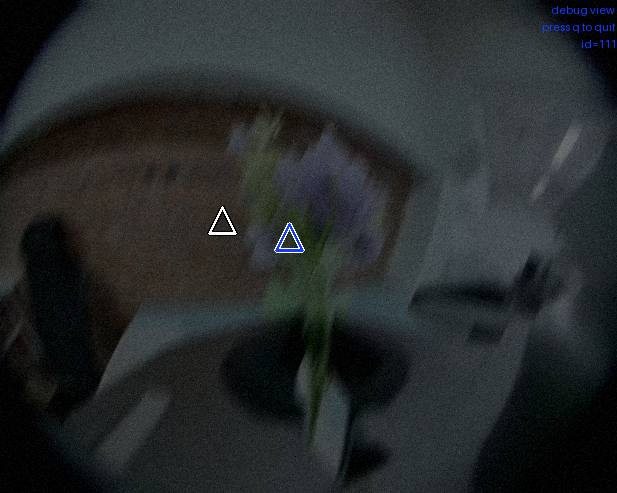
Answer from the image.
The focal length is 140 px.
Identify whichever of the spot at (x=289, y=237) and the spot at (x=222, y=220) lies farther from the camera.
The spot at (x=222, y=220) is further away.
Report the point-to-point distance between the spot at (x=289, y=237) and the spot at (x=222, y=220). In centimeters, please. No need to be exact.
The distance is about 38 cm.
